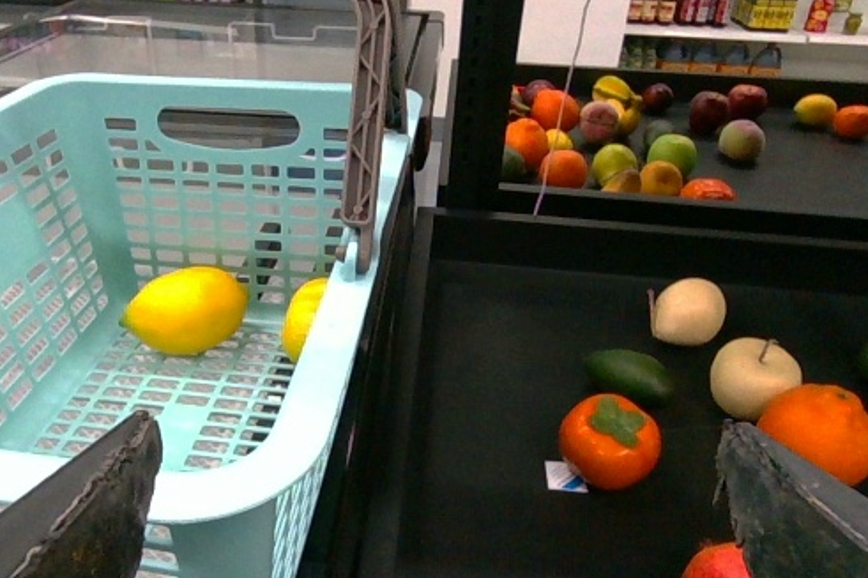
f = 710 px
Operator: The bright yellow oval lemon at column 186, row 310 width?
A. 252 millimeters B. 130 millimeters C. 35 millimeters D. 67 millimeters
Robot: D
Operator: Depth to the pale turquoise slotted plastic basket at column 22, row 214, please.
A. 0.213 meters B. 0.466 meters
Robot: B
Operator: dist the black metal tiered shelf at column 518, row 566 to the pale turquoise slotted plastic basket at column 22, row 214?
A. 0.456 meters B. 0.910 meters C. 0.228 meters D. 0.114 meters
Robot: A
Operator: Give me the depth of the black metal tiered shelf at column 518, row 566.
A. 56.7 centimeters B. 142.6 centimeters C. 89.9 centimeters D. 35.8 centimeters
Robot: A
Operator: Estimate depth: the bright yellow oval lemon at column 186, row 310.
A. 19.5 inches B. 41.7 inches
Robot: A
